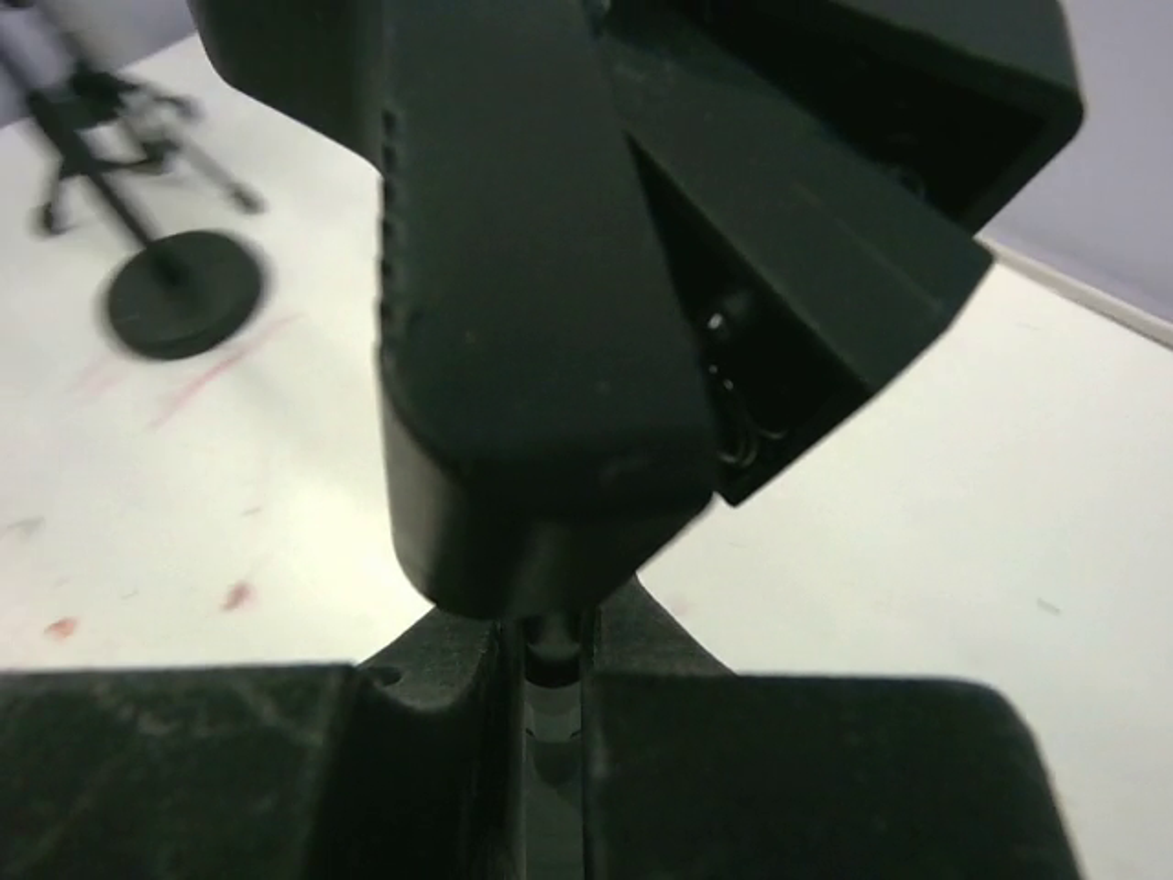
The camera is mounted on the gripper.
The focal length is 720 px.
1. How wide must the gripper open to fit around the round-base stand?
A) 99 millimetres
B) 183 millimetres
C) 624 millimetres
D) 338 millimetres
A)
2. Estimate the distance between the camera and the round-base stand.
A) 229 millimetres
B) 462 millimetres
B)
